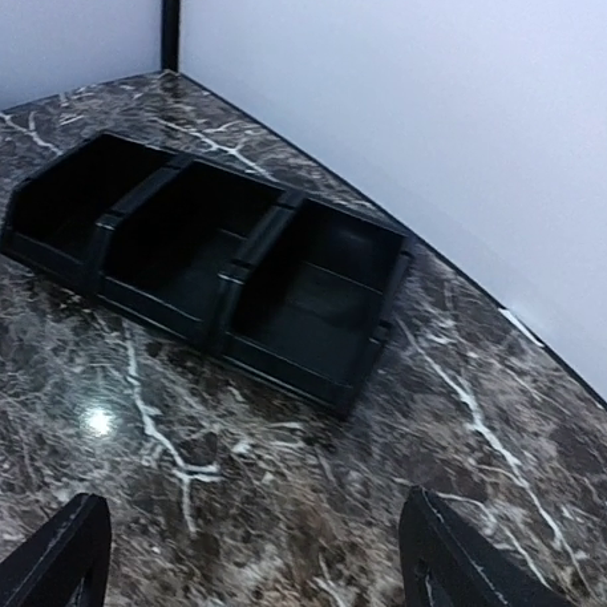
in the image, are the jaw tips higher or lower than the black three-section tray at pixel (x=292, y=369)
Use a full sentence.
In the image, the jaw tips appear lower than the black three-section tray at pixel (x=292, y=369).
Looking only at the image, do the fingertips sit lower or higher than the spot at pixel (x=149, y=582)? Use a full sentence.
The fingertips are higher in the image.
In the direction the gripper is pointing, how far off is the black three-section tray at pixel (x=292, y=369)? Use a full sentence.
In the pointing direction, the distance still to close between the jaws and the black three-section tray at pixel (x=292, y=369) is 21.0 cm.
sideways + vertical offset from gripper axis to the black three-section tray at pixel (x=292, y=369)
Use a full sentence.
The alignment correction needed for the black three-section tray at pixel (x=292, y=369) in the gripper's own frame is 2.8 cm right and 10.8 cm down.
